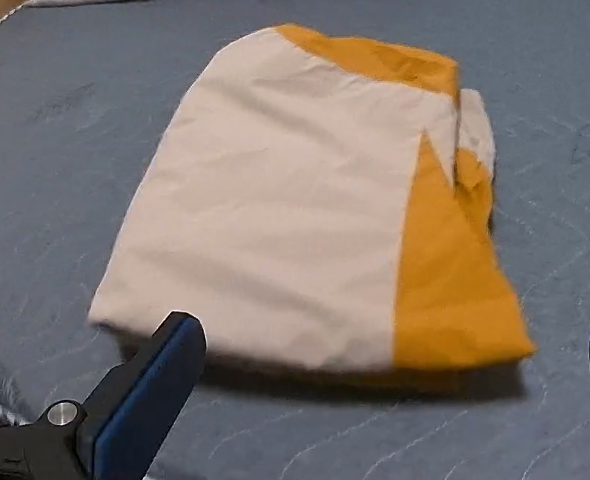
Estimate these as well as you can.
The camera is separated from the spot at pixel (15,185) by 53.1 centimeters.
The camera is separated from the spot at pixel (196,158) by 39.2 centimeters.
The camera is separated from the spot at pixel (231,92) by 44.1 centimeters.
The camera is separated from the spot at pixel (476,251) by 30.5 centimeters.
